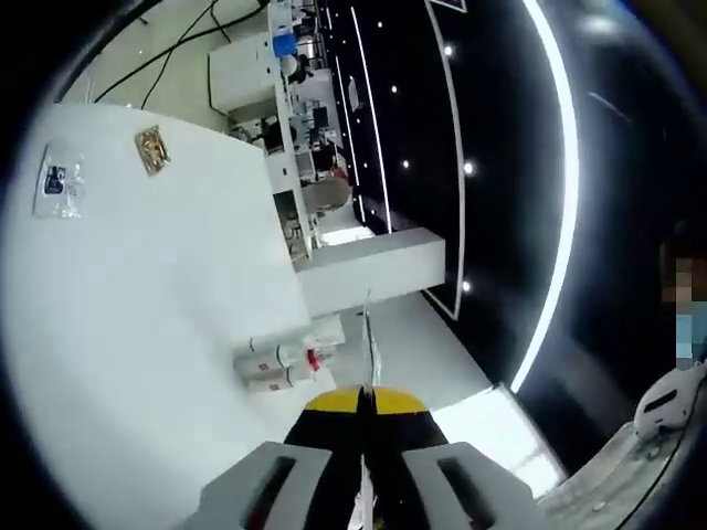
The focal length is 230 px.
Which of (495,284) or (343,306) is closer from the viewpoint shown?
(495,284)

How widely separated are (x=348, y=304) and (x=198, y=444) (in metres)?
3.01

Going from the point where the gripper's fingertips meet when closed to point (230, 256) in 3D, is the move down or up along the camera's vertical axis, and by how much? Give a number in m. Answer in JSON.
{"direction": "up", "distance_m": 0.096}

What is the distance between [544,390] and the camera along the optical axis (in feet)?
6.12

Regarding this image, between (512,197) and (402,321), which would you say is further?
(402,321)

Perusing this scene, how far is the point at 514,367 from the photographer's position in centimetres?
238.4

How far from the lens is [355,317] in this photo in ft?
12.45

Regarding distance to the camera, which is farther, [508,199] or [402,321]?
[402,321]

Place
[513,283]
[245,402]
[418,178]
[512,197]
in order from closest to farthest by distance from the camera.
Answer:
[245,402] → [512,197] → [513,283] → [418,178]

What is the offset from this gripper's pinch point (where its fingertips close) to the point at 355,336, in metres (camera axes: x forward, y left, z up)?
(3.325, 0.130, -0.794)

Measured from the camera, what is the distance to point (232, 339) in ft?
1.09

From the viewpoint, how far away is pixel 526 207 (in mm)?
1794

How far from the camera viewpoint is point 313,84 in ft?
14.37

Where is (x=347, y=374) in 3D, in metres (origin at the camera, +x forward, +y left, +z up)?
(2.877, 0.216, -1.238)

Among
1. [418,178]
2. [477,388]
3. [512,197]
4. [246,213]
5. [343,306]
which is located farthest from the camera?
[418,178]

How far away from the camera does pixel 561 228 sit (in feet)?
3.87

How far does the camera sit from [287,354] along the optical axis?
12.89 inches

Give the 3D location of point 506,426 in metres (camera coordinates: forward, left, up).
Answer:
(1.936, -1.654, -1.702)

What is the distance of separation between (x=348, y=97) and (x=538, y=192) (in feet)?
17.75

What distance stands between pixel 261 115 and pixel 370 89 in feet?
9.04

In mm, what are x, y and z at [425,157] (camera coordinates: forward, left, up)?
(3156, -953, 1890)

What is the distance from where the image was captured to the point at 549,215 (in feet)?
5.12

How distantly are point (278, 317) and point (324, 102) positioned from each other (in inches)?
248.87

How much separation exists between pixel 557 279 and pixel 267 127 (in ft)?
11.73

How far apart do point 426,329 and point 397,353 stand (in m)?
0.67

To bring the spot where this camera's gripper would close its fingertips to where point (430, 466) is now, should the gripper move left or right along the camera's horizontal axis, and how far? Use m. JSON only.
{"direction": "right", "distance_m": 0.022}

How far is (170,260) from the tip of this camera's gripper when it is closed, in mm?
254
